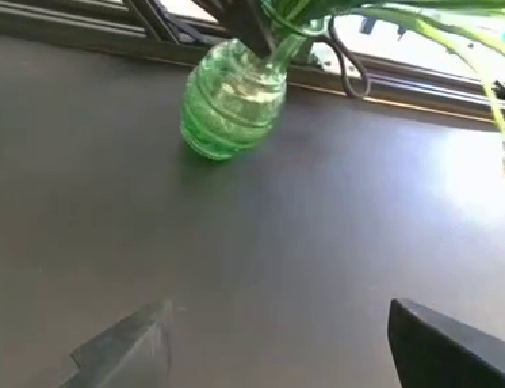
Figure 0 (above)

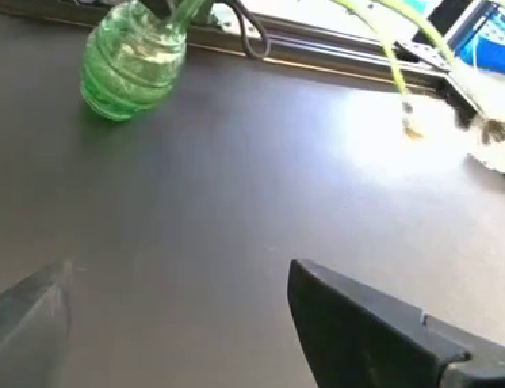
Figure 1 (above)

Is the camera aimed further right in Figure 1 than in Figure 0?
yes
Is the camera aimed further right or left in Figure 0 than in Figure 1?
left
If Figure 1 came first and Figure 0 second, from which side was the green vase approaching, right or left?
left
